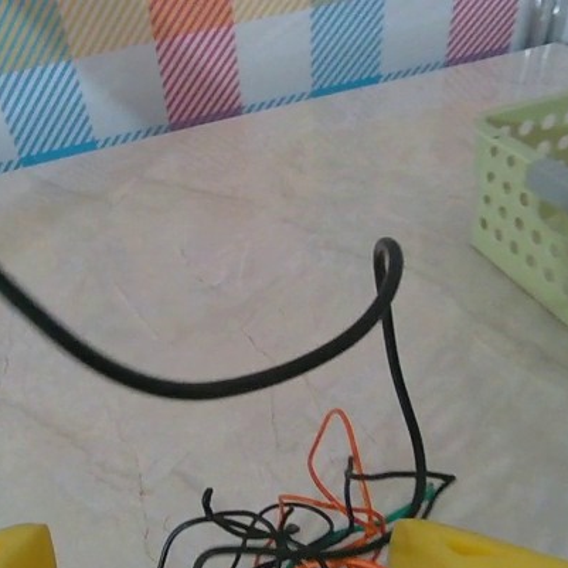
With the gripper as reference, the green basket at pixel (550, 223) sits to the right.
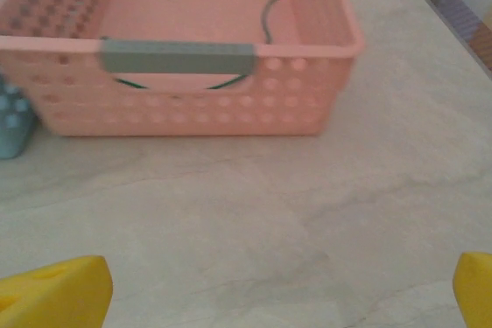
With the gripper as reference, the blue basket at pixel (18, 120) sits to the left.
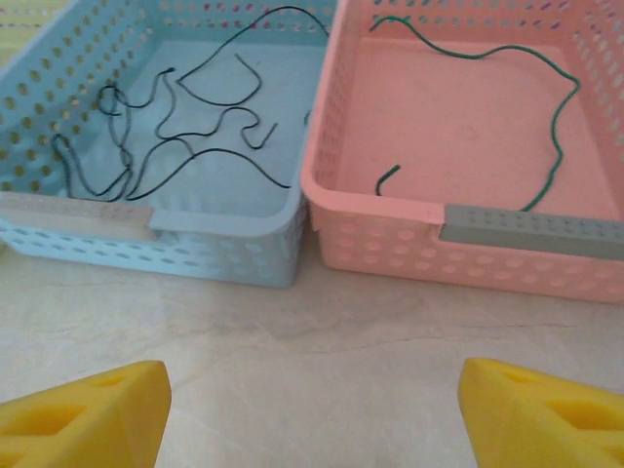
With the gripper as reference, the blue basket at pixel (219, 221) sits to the left.
